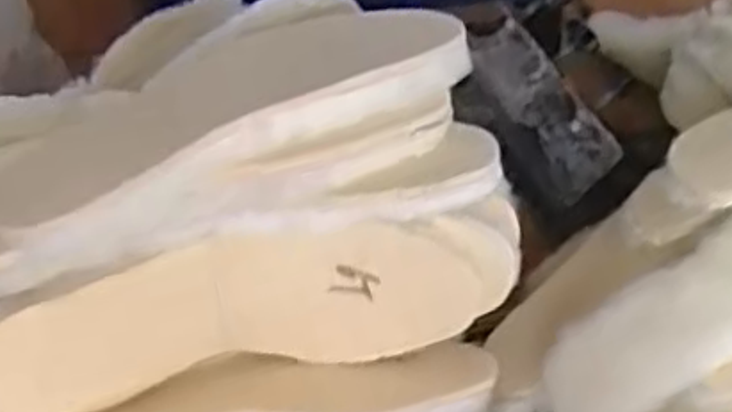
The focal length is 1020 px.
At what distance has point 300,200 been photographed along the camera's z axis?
54.5 cm

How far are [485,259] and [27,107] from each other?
309 mm

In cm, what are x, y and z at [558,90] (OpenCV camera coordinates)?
(16.2, -9.6, 85.8)

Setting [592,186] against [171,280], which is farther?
[592,186]

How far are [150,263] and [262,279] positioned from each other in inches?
2.40

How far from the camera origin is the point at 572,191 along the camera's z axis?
807 mm

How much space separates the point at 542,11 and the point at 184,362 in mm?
488

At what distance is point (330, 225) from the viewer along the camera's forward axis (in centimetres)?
55.1

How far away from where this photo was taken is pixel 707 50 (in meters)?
0.72

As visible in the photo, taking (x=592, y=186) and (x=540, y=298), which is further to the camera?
(x=592, y=186)

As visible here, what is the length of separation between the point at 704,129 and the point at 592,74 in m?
0.21

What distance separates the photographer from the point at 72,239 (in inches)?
20.10

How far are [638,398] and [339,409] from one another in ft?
0.58

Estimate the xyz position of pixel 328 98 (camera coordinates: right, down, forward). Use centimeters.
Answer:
(-1.9, -5.5, 53.8)

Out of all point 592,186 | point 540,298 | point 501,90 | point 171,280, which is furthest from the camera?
point 501,90

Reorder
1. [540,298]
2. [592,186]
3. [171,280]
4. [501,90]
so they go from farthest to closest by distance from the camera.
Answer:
[501,90]
[592,186]
[540,298]
[171,280]

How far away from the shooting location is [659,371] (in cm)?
59.1

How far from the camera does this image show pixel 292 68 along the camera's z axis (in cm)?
55.1

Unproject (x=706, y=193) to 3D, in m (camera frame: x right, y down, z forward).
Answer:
(0.207, -0.007, 0.616)

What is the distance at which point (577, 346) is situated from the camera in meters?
0.62

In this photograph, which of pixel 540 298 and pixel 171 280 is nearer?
pixel 171 280

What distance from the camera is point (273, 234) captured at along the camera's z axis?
55.3 cm

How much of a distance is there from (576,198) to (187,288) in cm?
36.0
